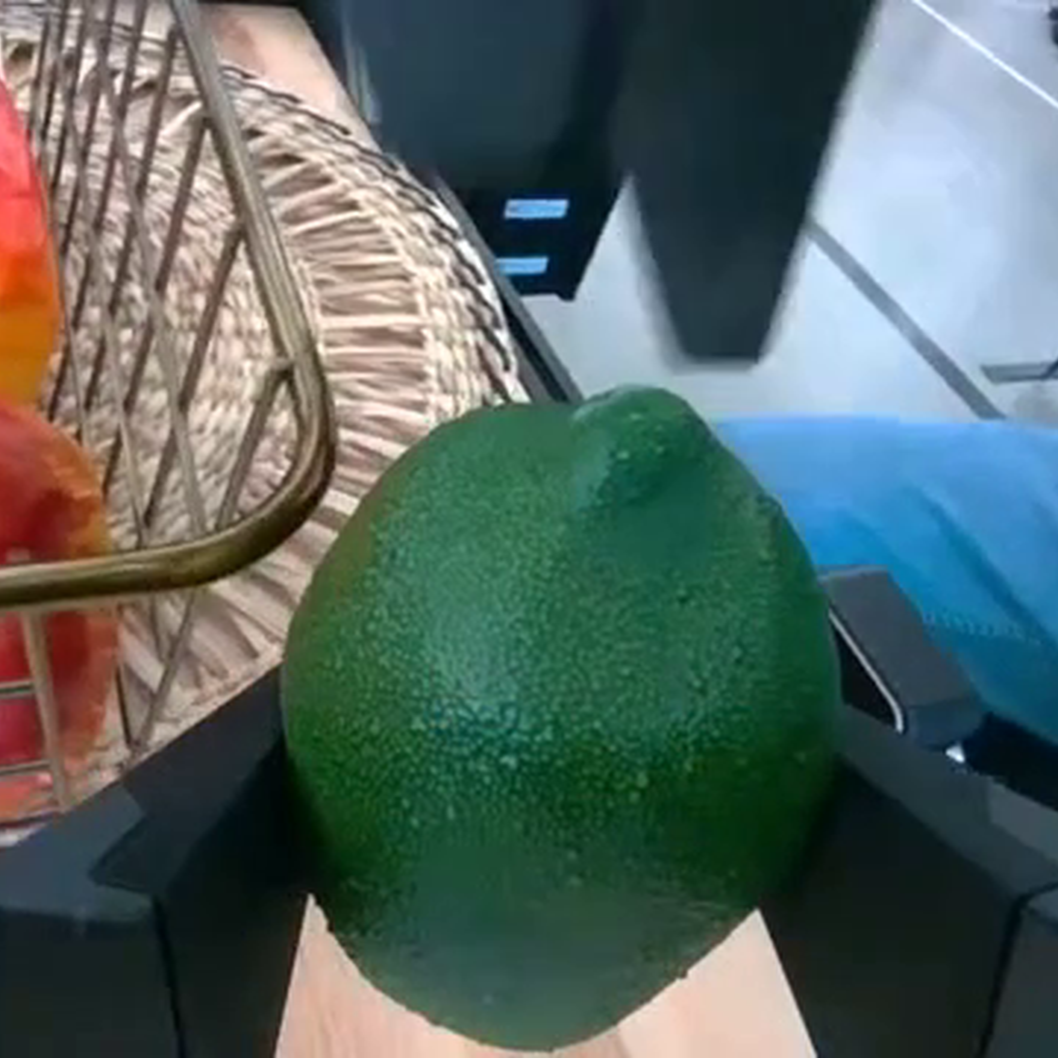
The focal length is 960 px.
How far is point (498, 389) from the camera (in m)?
0.31
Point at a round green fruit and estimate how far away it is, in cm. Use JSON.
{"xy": [562, 747], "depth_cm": 7.0}
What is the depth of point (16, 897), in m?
0.06
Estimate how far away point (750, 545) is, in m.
0.08
